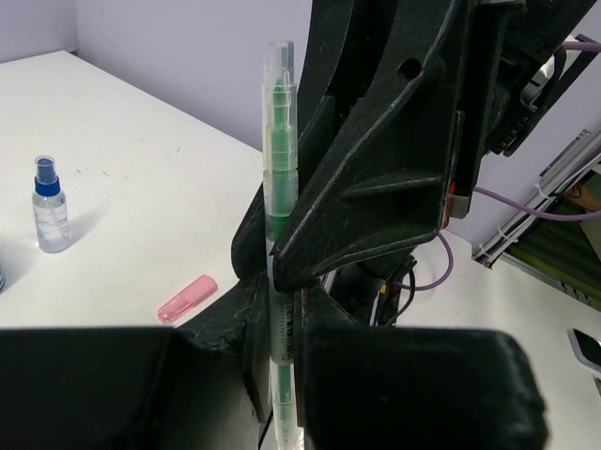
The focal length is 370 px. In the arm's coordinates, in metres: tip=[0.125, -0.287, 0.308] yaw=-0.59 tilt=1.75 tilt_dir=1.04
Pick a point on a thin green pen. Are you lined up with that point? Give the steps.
Thin green pen: pixel (280, 175)
Where the gripper would land if it went straight down: (285, 269)
Error right in the image ≈ -0.019 m
Error up in the image ≈ -0.015 m (measured in the arm's xy plane; from this camera angle, the point appears above the landing spot)
Image right, in the arm's axes = (cos(yaw), sin(yaw)) = (cos(-0.59), sin(-0.59)) = (0.831, -0.556)
Image up, in the arm's axes = (-sin(yaw), cos(yaw)) = (0.556, 0.831)
Move = error right × image right + error up × image up = -0.019 × (0.831, -0.556) + (-0.015) × (0.556, 0.831) = (-0.024, -0.002) m
Goal = tip + move = (0.125, -0.287) + (-0.024, -0.002) = (0.101, -0.289) m
Length of the move = √((-0.024)² + (-0.002)²) = 0.024 m
Lined up (within 0.02 m)? 0.024 ≥ 0.02, so no
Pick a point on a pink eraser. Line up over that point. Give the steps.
Pink eraser: pixel (203, 288)
Where the gripper would land if it went straight down: (285, 269)
Error right in the image ≈ -0.023 m
Error up in the image ≈ 0.209 m (measured in the arm's xy plane; from this camera angle, the point appears below the landing spot)
Image right, in the arm's axes = (cos(yaw), sin(yaw)) = (cos(-0.59), sin(-0.59)) = (0.831, -0.556)
Image up, in the arm's axes = (-sin(yaw), cos(yaw)) = (0.556, 0.831)
Move = error right × image right + error up × image up = -0.023 × (0.831, -0.556) + 0.209 × (0.556, 0.831) = (0.097, 0.186) m
Goal = tip + move = (0.125, -0.287) + (0.097, 0.186) = (0.222, -0.101) m
Length of the move = √(0.097² + 0.186²) = 0.210 m
Lined up to begin with (within 0.02 m)? 0.210 ≥ 0.02, so no
